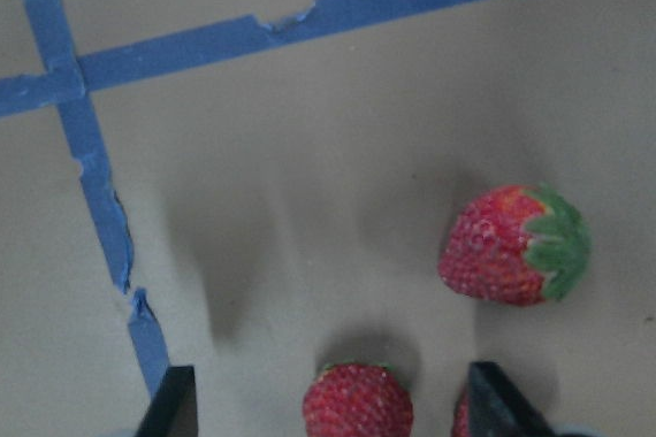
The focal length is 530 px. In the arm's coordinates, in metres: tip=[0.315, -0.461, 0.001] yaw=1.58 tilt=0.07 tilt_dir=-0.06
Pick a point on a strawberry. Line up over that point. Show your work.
Strawberry: pixel (358, 408)
Where the gripper would land: (329, 383)
Offset right in the image ≈ 0.007 m
Offset up in the image ≈ 0.002 m
Image right, in the arm's axes = (cos(yaw), sin(yaw)) = (cos(1.58), sin(1.58)) = (-0.009, 1.000)
Image up, in the arm's axes = (-sin(yaw), cos(yaw)) = (-1.000, -0.009)
Move = offset right * image right + offset up * image up = 0.007 * (-0.009, 1.000) + 0.002 * (-1.000, -0.009) = (-0.002, 0.007) m
Goal = tip + move = (0.315, -0.461) + (-0.002, 0.007) = (0.313, -0.454) m
Distance to move = sqrt((-0.002)^2 + 0.007^2) = 0.007 m
Lined up before the move (within 0.02 m)? 0.007 < 0.02, so yes
